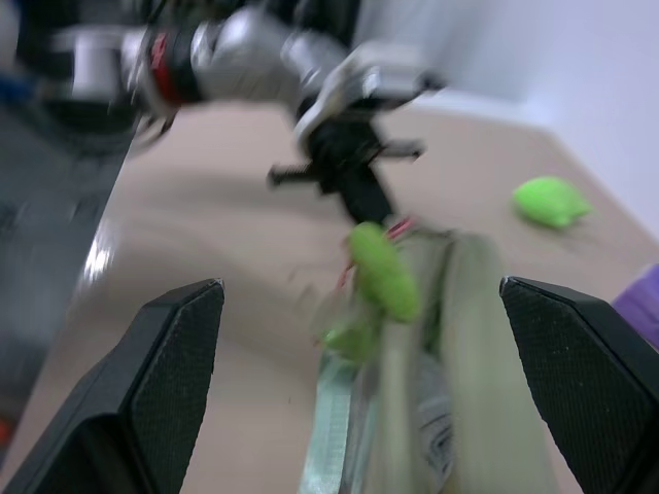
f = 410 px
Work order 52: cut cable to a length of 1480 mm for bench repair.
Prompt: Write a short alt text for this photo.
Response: A blurry view between two dark gripper fingers of a robot arm reaching toward an open, pale bag on a tabletop.

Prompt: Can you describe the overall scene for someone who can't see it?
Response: A camera looks out between two dark gripper fingers at a pale tabletop, where an open bag-like item holds bright green objects. Another robot arm reaches in from the upper left, and a separate green object and something purple sit to the right. The picture is rather blurry.

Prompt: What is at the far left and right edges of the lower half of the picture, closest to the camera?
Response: They are the dark, textured fingers of a gripper.

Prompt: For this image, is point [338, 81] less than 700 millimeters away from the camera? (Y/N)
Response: Y

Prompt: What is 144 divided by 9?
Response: 16

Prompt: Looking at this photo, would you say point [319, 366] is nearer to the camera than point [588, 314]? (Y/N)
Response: N

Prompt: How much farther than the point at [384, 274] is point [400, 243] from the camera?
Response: ~36 millimeters

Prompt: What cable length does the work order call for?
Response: 1480 mm

